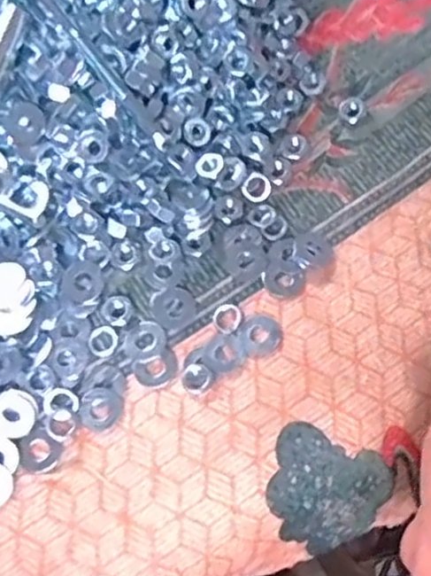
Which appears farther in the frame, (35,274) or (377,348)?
(35,274)

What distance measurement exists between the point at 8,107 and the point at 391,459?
9.43 inches

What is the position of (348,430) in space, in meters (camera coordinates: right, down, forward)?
(0.057, 0.061, 0.281)

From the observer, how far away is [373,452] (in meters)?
0.282

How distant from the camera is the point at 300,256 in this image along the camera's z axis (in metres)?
0.311

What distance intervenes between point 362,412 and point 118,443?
10.4cm

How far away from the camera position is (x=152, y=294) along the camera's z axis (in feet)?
1.034

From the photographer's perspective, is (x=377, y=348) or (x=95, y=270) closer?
(x=377, y=348)

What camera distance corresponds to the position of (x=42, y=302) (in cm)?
31.7

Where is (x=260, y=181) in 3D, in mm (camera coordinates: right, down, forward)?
(23, -51, 329)

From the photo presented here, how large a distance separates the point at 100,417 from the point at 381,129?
19.1 cm

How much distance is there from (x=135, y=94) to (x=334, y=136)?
0.097 meters

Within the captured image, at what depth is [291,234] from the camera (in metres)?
0.319

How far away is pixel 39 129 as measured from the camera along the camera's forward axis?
13.07 inches

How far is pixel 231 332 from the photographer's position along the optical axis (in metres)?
0.301

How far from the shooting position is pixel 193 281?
1.040ft

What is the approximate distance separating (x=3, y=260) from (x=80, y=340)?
53 millimetres

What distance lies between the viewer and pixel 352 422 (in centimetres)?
28.1

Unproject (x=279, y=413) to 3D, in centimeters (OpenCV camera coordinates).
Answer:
(2.7, 5.3, 28.3)

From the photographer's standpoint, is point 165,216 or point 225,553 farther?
point 165,216

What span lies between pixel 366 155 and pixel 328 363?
11.0cm
